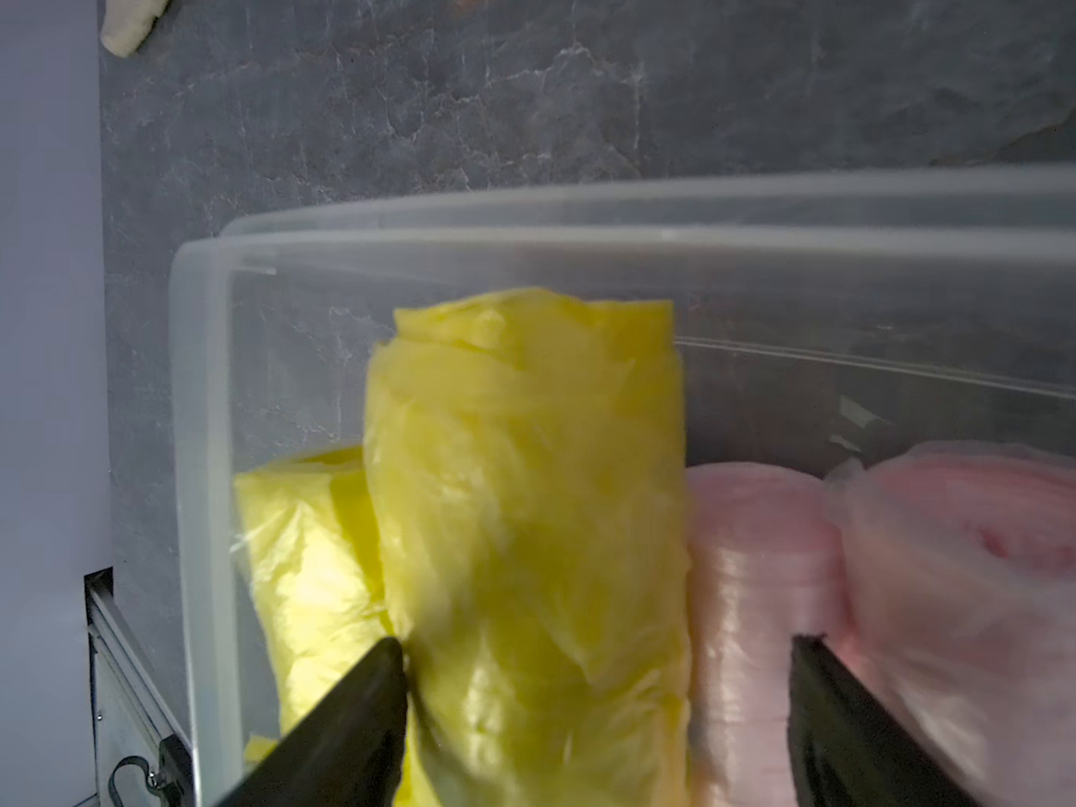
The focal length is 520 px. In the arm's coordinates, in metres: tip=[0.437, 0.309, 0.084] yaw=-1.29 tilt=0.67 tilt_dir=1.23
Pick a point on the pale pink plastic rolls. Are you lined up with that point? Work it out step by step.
Pale pink plastic rolls: at (1011, 608)
Spot straight below the gripper: (594, 673)
Error right in the picture ≈ 0.060 m
Error up in the picture ≈ 0.022 m
Picture right, in the arm's axes = (cos(yaw), sin(yaw)) = (cos(-1.29), sin(-1.29)) = (0.277, -0.961)
Picture up, in the arm's axes = (-sin(yaw), cos(yaw)) = (0.961, 0.277)
Move = error right * picture right + error up * picture up = 0.060 * (0.277, -0.961) + 0.022 * (0.961, 0.277) = (0.038, -0.052) m
New position = tip + move = (0.437, 0.309) + (0.038, -0.052) = (0.475, 0.257) m
Distance to move = sqrt(0.038^2 + (-0.052)^2) = 0.064 m
Lined up (within 0.02 m)? 0.064 >= 0.02, so no
